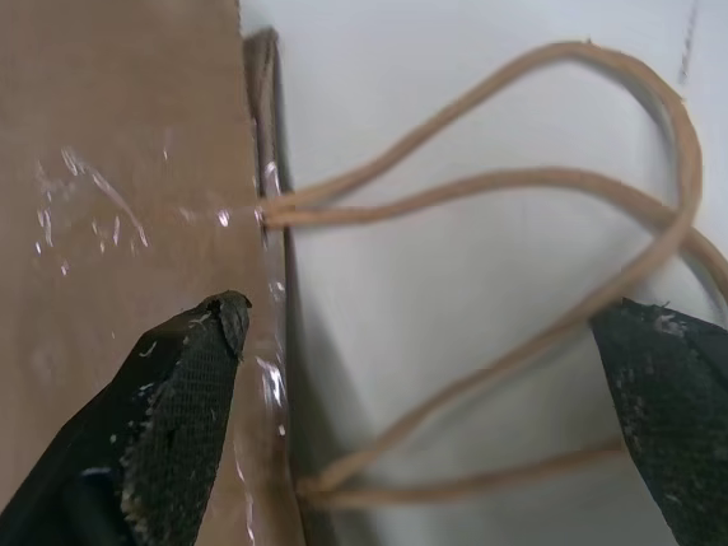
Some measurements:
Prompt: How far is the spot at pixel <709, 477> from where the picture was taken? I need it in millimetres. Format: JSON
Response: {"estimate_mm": 66}

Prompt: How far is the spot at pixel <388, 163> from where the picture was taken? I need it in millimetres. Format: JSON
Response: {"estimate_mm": 127}

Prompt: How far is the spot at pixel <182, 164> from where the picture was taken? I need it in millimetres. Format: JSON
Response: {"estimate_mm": 129}

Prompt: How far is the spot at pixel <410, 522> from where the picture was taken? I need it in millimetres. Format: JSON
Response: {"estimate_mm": 108}

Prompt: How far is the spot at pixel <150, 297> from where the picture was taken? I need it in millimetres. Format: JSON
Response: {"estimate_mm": 123}

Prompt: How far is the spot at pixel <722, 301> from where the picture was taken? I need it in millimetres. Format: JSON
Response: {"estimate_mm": 88}

